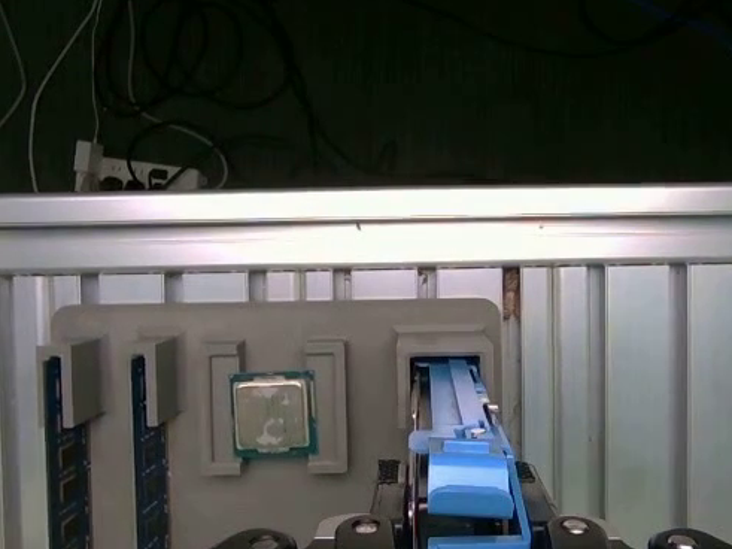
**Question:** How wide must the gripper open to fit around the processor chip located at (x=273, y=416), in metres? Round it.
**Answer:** 0.04

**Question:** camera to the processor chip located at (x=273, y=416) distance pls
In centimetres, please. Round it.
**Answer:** 26

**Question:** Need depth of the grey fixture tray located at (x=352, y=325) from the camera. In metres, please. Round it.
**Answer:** 0.27

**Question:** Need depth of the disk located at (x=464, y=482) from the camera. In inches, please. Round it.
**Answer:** 5

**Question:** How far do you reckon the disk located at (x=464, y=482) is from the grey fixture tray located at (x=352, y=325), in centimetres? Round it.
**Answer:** 15

